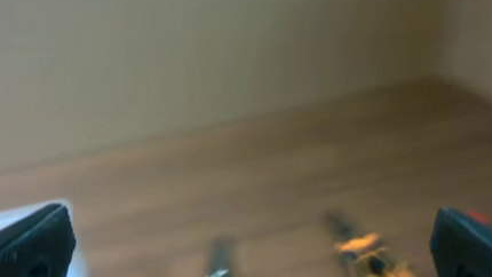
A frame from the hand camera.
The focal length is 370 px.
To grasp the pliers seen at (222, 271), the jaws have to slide left.
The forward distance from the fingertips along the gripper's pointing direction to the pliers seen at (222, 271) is 21 cm.
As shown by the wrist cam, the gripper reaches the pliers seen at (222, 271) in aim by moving down.
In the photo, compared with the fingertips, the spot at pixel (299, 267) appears lower.
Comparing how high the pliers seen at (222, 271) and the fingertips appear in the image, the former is lower.
